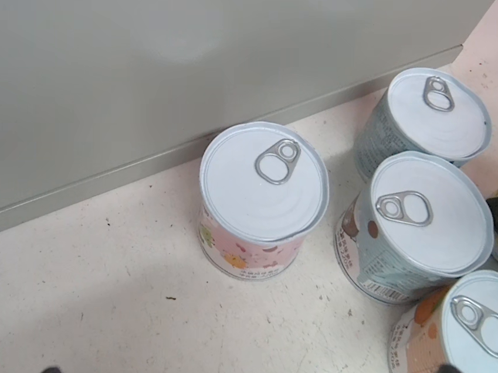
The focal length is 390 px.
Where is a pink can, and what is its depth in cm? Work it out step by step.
Position in the image: (262, 188)
Edge pixels: (200, 201), (328, 201)
Size in pixels = 328 - 200 = 128 px
Physical size ~ 7.2 cm
Depth = focal length * physical size / size in pixels = 390 * 7.2 / 128 = 21.9 cm
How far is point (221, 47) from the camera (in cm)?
21.9
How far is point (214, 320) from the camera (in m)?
0.240
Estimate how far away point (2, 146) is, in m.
0.198
